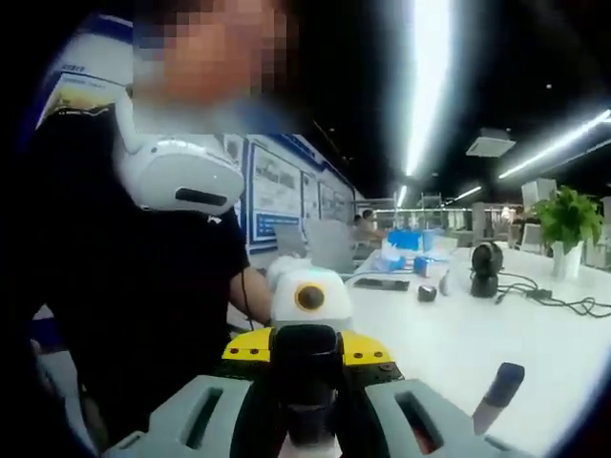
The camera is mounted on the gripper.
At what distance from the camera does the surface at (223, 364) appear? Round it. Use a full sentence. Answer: The camera sees the surface at (223, 364) at a depth of 7 centimeters.
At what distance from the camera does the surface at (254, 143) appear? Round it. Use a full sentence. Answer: The camera sees the surface at (254, 143) at a depth of 188 centimeters.
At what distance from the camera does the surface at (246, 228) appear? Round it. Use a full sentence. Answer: The camera sees the surface at (246, 228) at a depth of 183 centimeters.
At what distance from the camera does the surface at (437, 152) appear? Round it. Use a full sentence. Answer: The camera sees the surface at (437, 152) at a depth of 335 centimeters.
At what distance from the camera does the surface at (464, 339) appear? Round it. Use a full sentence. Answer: The camera sees the surface at (464, 339) at a depth of 22 centimeters.
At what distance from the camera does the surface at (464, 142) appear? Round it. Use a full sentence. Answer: The camera sees the surface at (464, 142) at a depth of 271 centimeters.
